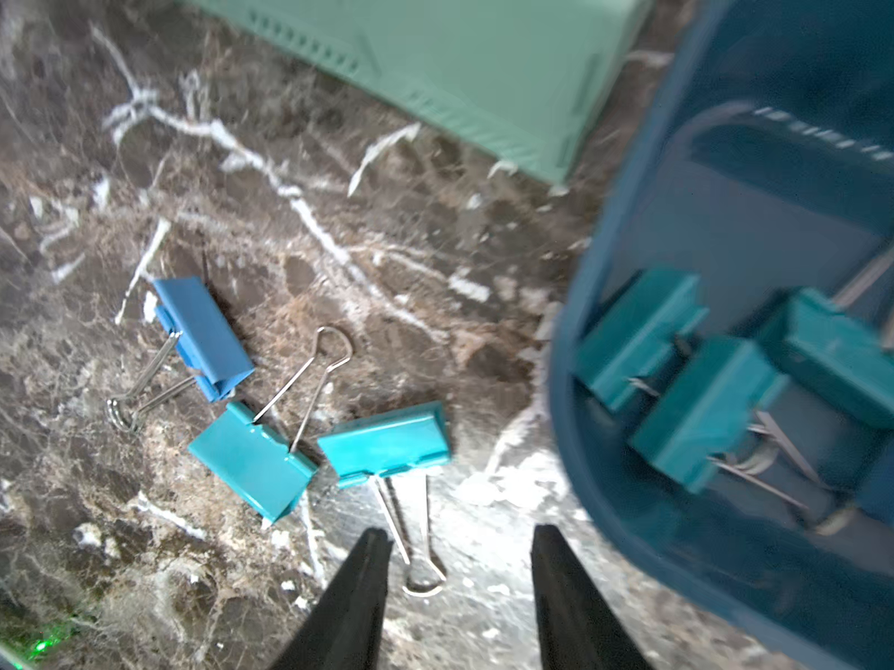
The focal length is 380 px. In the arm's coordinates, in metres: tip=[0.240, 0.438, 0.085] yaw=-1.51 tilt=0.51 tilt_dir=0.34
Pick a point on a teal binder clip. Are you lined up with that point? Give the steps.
Teal binder clip: at (651, 319)
Going straight down, the gripper lands at: (482, 463)
Offset right in the picture ≈ 0.062 m
Offset up in the picture ≈ 0.058 m
Picture right, in the arm's axes = (cos(yaw), sin(yaw)) = (cos(-1.51), sin(-1.51)) = (0.061, -0.998)
Picture up, in the arm's axes = (-sin(yaw), cos(yaw)) = (0.998, 0.061)
Move = offset right × picture right + offset up × picture up = 0.062 × (0.061, -0.998) + 0.058 × (0.998, 0.061) = (0.062, -0.058) m
New position = tip + move = (0.240, 0.438) + (0.062, -0.058) = (0.302, 0.380) m
Length of the move = √(0.062² + (-0.058)²) = 0.085 m
Lined up (within 0.02 m)? 0.085 ≥ 0.02, so no
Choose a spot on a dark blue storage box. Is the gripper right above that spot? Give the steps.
Dark blue storage box: at (823, 108)
Going straight down, the gripper lands at: (482, 463)
Offset right in the picture ≈ 0.123 m
Offset up in the picture ≈ 0.129 m
Picture right, in the arm's axes = (cos(yaw), sin(yaw)) = (cos(-1.51), sin(-1.51)) = (0.061, -0.998)
Picture up, in the arm's axes = (-sin(yaw), cos(yaw)) = (0.998, 0.061)
Move = offset right × picture right + offset up × picture up = 0.123 × (0.061, -0.998) + 0.129 × (0.998, 0.061) = (0.136, -0.115) m
New position = tip + move = (0.240, 0.438) + (0.136, -0.115) = (0.376, 0.323) m
Length of the move = √(0.136² + (-0.115)²) = 0.178 m
Lined up (within 0.02 m)? 0.178 ≥ 0.02, so no
